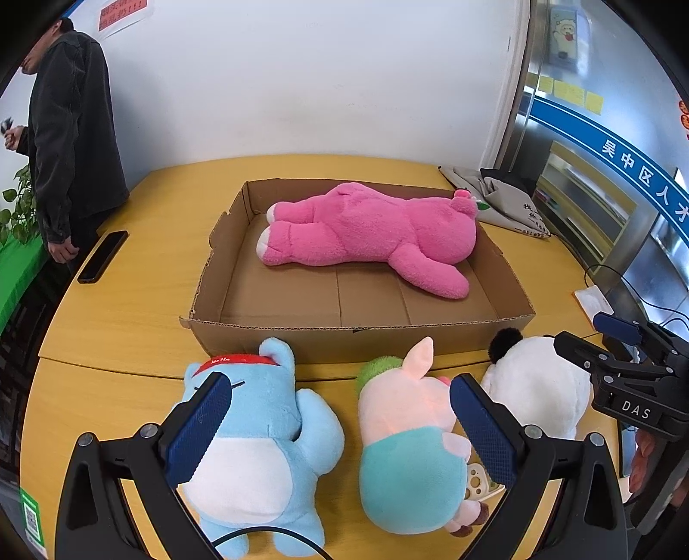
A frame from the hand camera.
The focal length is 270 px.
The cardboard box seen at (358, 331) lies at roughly 10.1 inches from the camera.
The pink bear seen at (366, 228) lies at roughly 14.5 inches from the camera.
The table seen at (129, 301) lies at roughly 13.4 inches from the camera.
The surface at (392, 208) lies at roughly 15.2 inches from the camera.
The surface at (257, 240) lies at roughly 17.8 inches from the camera.
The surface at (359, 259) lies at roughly 15.8 inches from the camera.
